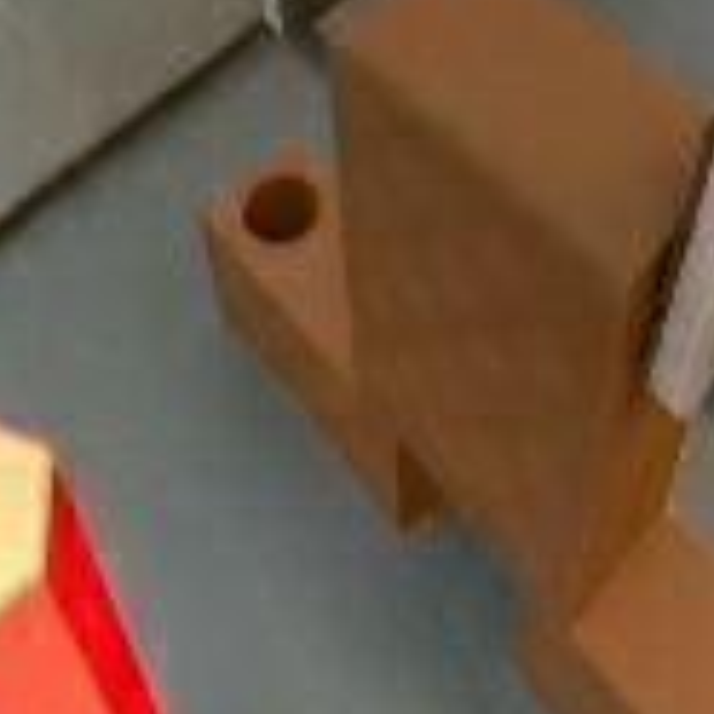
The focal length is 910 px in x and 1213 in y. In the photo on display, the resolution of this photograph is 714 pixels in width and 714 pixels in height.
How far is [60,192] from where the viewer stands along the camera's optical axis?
10.86 inches

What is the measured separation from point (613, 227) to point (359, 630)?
0.356 ft

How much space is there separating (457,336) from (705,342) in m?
0.044

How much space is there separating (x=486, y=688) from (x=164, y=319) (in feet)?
0.378

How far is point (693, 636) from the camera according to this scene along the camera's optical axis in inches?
6.36

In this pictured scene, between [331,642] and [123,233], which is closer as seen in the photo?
[331,642]

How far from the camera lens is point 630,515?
0.158 metres

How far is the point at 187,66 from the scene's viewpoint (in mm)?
291

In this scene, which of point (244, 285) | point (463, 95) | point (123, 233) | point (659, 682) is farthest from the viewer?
point (123, 233)

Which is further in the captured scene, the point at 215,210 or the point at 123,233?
the point at 123,233

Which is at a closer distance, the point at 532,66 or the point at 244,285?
the point at 532,66

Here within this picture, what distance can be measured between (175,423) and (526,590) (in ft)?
0.332

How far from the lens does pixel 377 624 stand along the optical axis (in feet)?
0.662

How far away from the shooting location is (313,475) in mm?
222

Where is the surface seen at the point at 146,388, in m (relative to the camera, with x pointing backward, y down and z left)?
(-0.238, 0.006, 0.054)

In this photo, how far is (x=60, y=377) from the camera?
24.2cm

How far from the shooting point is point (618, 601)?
0.166 meters

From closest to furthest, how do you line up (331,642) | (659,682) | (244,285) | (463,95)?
(463,95) → (659,682) → (331,642) → (244,285)

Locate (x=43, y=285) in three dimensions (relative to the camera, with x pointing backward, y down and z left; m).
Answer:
(-0.258, -0.015, 0.087)

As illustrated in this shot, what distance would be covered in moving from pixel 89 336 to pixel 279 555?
0.075 meters

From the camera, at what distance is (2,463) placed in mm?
104

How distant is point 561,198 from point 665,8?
0.138m

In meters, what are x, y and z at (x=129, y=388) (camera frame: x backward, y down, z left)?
(-0.238, 0.006, 0.058)
